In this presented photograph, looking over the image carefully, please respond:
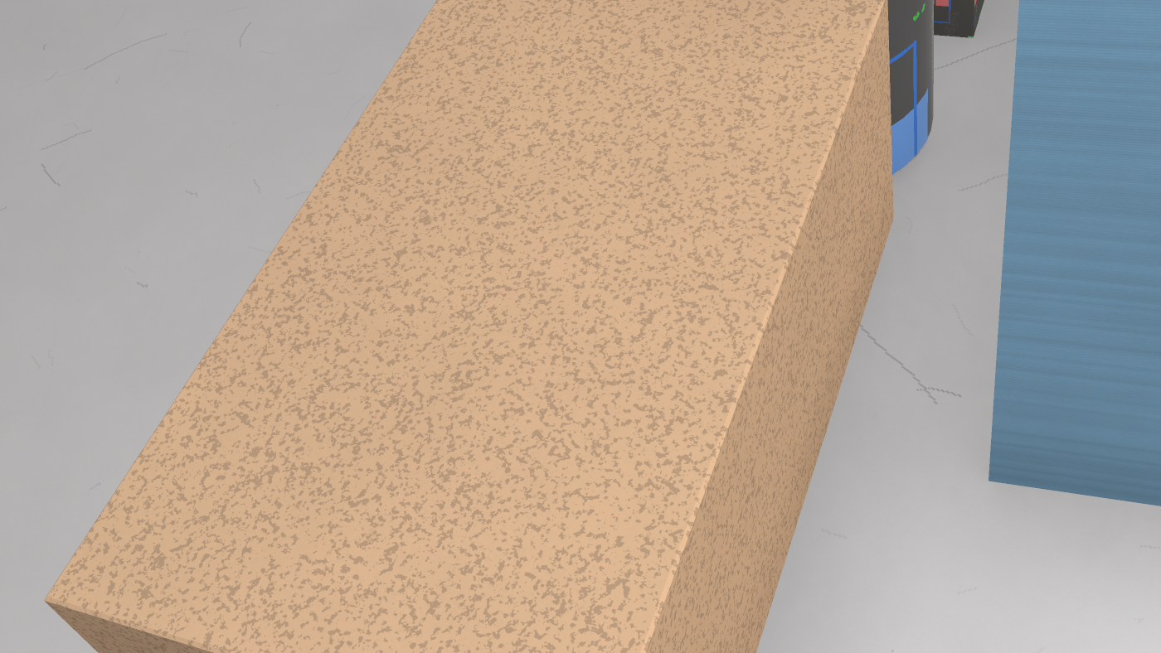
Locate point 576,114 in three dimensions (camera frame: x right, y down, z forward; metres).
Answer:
(-0.001, -0.056, 0.353)

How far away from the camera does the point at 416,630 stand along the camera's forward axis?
26.4 centimetres

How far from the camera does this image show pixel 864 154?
367 millimetres

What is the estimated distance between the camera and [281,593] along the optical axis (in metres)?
0.28

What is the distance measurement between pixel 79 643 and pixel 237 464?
0.12 m

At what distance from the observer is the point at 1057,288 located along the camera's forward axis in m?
0.30

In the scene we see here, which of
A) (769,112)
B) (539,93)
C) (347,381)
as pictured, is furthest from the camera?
(539,93)

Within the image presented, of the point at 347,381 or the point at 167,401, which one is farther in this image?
the point at 167,401

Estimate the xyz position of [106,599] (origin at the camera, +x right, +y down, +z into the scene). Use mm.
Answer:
(-100, 58, 284)

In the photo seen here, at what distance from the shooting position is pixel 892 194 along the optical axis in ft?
1.37

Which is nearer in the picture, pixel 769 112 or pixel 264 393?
pixel 264 393

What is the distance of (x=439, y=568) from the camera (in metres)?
0.27

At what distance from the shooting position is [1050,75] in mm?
252

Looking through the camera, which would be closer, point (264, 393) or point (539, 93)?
point (264, 393)

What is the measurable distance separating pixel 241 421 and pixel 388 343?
3.8 cm

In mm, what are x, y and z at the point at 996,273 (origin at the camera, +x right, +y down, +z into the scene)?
(125, -16, 406)

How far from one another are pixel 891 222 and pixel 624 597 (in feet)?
0.68

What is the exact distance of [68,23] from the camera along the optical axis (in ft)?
1.95

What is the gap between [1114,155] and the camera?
0.861 feet

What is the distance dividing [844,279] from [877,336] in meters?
0.04

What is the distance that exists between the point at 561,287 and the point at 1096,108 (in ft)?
0.40

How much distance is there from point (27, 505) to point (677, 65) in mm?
244

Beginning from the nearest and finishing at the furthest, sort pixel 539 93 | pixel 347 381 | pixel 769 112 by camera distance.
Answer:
pixel 347 381 < pixel 769 112 < pixel 539 93
